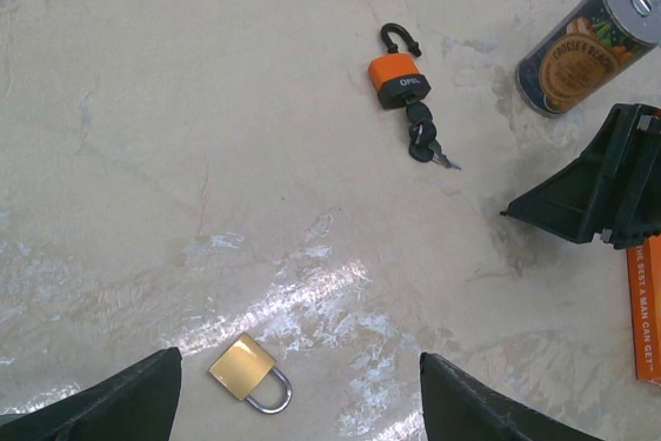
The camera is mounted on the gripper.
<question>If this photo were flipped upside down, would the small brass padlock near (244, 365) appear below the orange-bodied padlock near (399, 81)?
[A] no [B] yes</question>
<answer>A</answer>
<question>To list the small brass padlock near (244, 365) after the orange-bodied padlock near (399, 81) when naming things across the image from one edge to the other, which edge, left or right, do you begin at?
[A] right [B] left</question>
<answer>A</answer>
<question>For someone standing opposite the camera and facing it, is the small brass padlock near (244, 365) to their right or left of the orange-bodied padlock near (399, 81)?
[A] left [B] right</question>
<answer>B</answer>
